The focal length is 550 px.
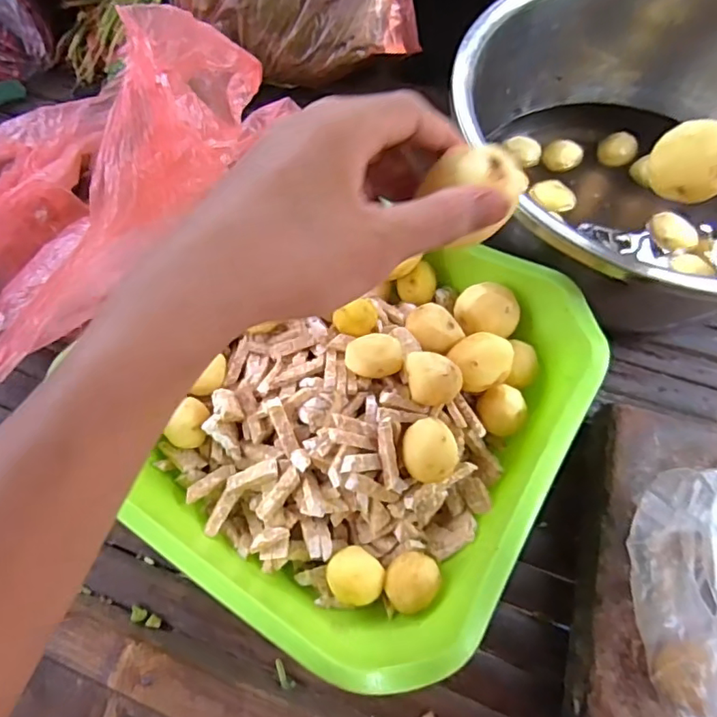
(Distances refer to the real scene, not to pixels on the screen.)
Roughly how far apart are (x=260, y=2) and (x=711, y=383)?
1.606 ft

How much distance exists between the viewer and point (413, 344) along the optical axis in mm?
359

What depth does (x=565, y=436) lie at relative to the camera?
335 mm

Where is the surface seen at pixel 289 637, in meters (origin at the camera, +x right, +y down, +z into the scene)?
(-0.037, 0.140, 0.268)

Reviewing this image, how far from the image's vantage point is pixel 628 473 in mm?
384

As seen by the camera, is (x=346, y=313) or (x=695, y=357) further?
(x=695, y=357)

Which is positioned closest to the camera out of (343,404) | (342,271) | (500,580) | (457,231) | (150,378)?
(150,378)

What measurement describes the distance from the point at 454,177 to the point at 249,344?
0.644 ft

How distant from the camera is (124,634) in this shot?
32.6cm

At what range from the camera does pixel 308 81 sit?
0.544 metres

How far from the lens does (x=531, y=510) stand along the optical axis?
314mm

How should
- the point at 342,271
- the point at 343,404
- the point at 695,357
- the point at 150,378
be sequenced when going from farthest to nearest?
1. the point at 695,357
2. the point at 343,404
3. the point at 342,271
4. the point at 150,378

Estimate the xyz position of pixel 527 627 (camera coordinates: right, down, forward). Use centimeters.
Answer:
(10.3, 17.3, 36.3)

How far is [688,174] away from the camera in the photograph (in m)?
0.336

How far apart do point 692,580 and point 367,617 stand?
18.1cm

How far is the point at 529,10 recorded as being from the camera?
463 mm

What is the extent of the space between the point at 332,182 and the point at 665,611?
0.301 meters

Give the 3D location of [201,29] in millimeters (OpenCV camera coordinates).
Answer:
(-87, -177, 291)

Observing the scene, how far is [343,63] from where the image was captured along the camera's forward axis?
517 millimetres

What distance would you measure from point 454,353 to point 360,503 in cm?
10.8

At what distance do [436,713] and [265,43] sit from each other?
0.549 m

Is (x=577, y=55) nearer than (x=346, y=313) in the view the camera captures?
No
